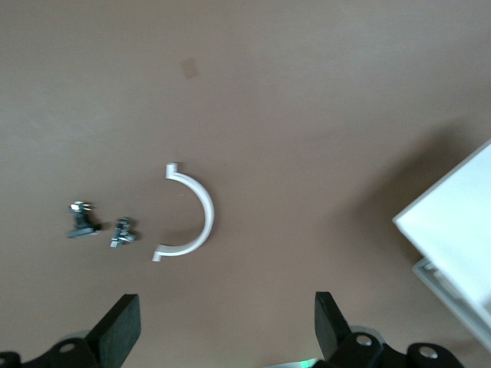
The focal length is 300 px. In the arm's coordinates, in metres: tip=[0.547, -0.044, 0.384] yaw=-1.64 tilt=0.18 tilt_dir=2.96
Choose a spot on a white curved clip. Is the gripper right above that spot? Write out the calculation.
White curved clip: pixel (164, 251)
Going straight down, the gripper lands at: (246, 165)
Gap right in the picture ≈ -0.161 m
Gap up in the picture ≈ -0.165 m
Picture right, in the arm's axes = (cos(yaw), sin(yaw)) = (cos(-1.64), sin(-1.64)) = (-0.069, -0.998)
Picture up, in the arm's axes = (-sin(yaw), cos(yaw)) = (0.998, -0.069)
Move = gap right × picture right + gap up × picture up = -0.161 × (-0.069, -0.998) + (-0.165) × (0.998, -0.069) = (-0.154, 0.172) m
New position = tip + move = (0.547, -0.044) + (-0.154, 0.172) = (0.393, 0.128) m
Distance to move = √((-0.154)² + 0.172²) = 0.231 m
Lined up (within 0.02 m)? 0.231 ≥ 0.02, so no
